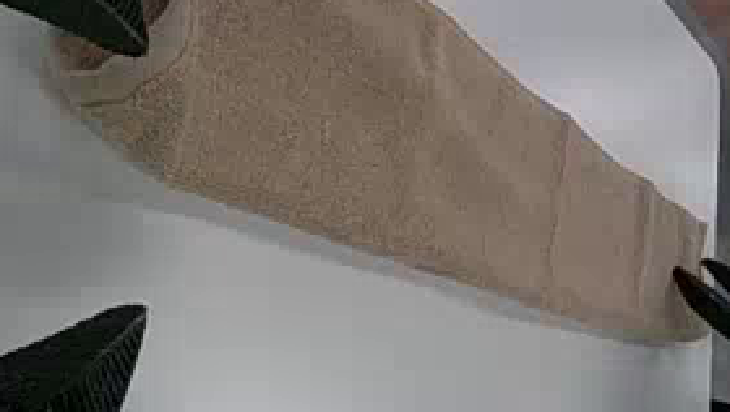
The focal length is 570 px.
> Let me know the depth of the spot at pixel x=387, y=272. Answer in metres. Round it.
around 0.34 metres
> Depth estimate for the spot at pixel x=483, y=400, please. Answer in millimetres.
around 417 millimetres
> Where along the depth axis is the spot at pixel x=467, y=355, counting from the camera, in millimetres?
around 404 millimetres
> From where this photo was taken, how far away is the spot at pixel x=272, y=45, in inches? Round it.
around 11 inches
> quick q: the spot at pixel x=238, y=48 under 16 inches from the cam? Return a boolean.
true
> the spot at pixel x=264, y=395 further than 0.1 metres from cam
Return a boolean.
true
